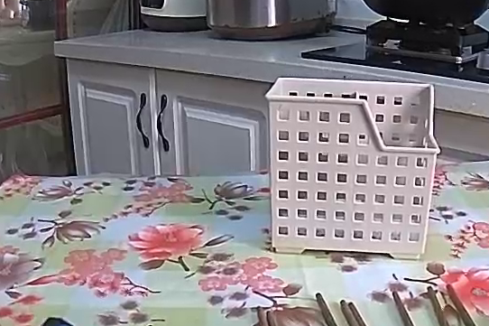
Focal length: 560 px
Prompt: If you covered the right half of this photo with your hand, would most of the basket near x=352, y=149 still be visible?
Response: No.

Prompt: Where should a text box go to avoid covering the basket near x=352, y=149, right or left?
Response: Left.

